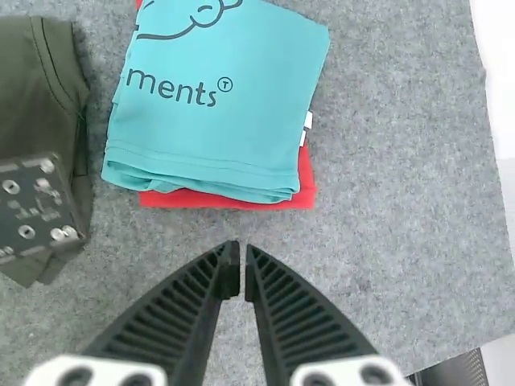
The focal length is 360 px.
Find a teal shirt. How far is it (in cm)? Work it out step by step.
Position in the image: (216, 105)
Opposite edges: (116, 87), (309, 107)
Size in pixels = sqrt((309 - 116)^2 + (107 - 87)^2) = 194 px
Real size ≈ 14.4 cm
Distance from the camera = focal length * real size / size in pixels = 360 * 14.4 / 194 = 26.7 cm
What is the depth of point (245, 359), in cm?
31.7
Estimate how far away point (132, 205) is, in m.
0.29
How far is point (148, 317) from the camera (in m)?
0.09
